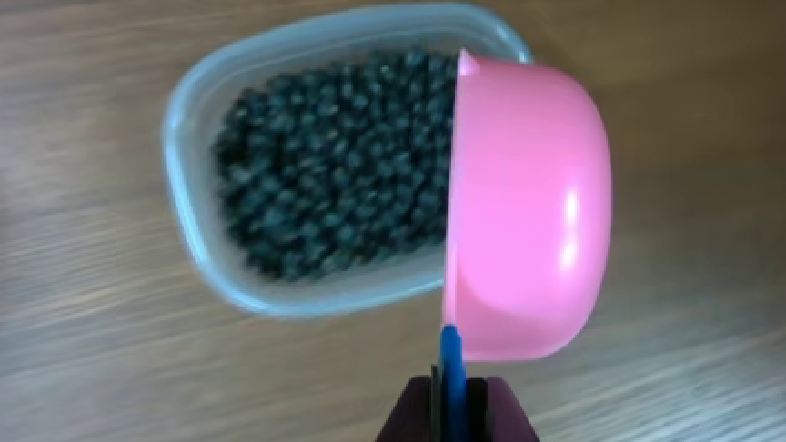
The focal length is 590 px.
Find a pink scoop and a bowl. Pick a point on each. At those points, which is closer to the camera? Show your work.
Pink scoop: at (528, 235), depth ≈ 10.2 cm
Bowl: at (439, 26), depth ≈ 26.4 cm
Comparison: 10.2 < 26.4
Closer: pink scoop
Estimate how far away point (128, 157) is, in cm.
29.4
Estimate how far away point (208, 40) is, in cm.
30.5
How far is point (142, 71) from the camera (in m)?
0.298
